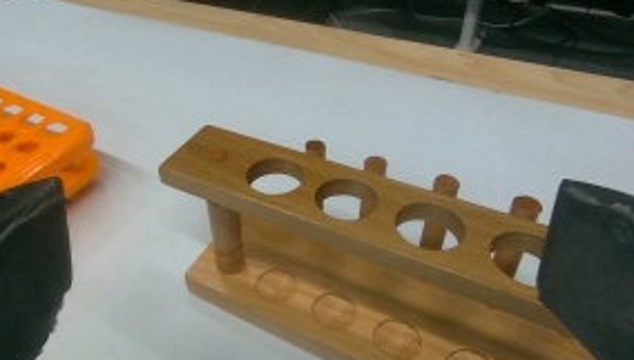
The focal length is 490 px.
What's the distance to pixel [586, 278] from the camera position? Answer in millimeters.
It's about 82 mm away.
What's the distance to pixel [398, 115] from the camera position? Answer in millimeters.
It's about 370 mm away.
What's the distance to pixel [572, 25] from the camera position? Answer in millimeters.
It's about 1916 mm away.
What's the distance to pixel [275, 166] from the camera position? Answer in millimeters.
It's about 198 mm away.
